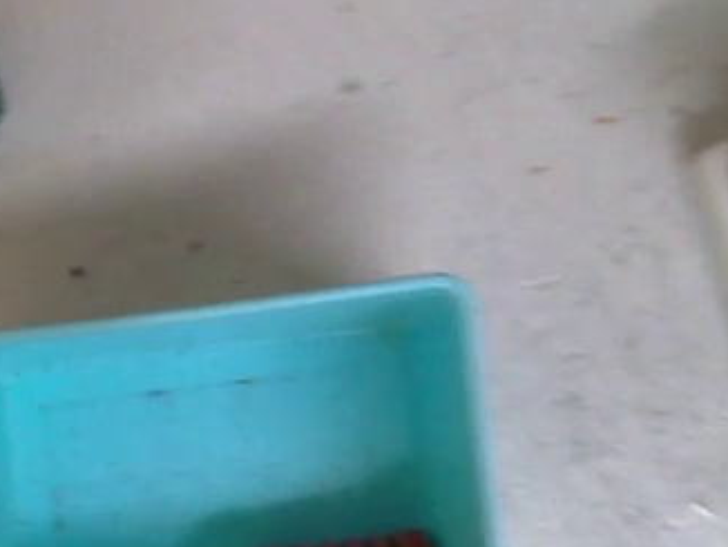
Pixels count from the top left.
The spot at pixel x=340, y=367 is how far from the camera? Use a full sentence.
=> The spot at pixel x=340, y=367 appears at a camera distance of 274 mm.
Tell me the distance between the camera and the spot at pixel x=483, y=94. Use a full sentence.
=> Seen from the camera, the spot at pixel x=483, y=94 lies at a depth of 290 mm.
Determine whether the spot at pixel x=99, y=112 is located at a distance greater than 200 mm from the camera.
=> Yes
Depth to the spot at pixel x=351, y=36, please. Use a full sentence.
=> Along the camera's viewing axis, the spot at pixel x=351, y=36 is 288 mm out.
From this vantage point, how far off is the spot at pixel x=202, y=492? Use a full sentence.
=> From the lens, the spot at pixel x=202, y=492 is about 265 mm away.
